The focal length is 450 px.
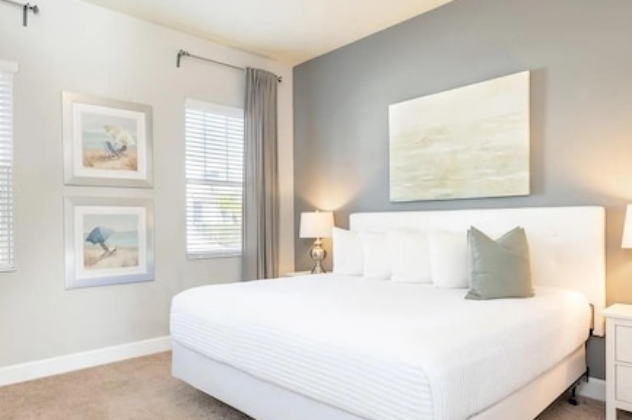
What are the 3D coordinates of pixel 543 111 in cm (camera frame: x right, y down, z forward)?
(154, -66, 315)

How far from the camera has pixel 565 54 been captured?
3.05 m

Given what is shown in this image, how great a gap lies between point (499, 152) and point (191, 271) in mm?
2758

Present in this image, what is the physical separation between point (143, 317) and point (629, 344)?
339cm

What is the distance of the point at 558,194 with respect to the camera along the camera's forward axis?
10.1ft

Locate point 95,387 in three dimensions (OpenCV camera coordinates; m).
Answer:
(-1.51, 1.21, 2.92)

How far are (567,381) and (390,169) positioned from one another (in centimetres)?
208

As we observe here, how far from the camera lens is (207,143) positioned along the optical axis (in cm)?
422

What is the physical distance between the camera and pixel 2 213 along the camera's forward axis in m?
2.98

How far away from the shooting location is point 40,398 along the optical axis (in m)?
2.71

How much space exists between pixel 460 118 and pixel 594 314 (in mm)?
1620

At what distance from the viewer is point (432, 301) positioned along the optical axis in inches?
94.1

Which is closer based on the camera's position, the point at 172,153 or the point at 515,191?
the point at 515,191

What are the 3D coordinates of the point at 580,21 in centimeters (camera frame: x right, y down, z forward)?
(168, -120, 299)

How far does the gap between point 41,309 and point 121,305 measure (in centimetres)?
60

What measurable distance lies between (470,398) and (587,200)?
1916 mm

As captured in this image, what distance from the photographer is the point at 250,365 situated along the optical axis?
2.13 m

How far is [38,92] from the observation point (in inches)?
125

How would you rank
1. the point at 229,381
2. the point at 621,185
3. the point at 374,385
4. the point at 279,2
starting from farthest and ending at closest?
the point at 279,2, the point at 621,185, the point at 229,381, the point at 374,385

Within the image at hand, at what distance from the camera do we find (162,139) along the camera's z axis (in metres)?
3.86

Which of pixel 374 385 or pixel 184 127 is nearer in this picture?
pixel 374 385

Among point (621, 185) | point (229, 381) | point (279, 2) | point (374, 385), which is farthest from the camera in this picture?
point (279, 2)

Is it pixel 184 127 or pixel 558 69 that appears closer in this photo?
pixel 558 69
